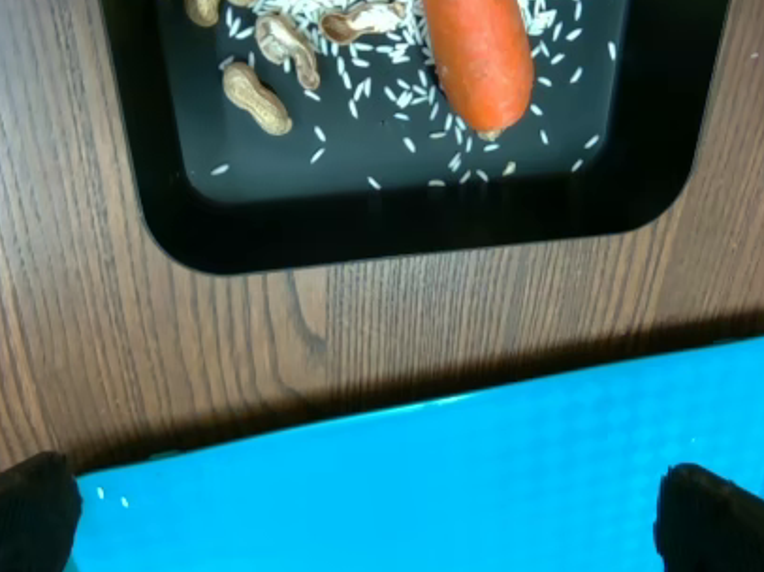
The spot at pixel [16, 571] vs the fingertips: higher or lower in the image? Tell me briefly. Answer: In the image, the spot at pixel [16, 571] appears lower than the fingertips.
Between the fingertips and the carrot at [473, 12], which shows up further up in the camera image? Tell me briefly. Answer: In the camera image, the carrot at [473, 12] appears further up.
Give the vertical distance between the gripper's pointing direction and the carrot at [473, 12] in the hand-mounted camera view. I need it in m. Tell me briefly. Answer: It's 0.061 meters up.
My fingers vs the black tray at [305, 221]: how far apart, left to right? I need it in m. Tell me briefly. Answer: Approximately 0.023 meters left.
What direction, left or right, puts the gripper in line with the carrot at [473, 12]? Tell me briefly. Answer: Right!
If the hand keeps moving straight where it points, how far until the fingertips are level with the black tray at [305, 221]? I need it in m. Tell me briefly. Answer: Roughly 0.141 meters ahead of the tips.
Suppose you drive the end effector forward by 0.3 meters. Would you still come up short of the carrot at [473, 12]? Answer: No.
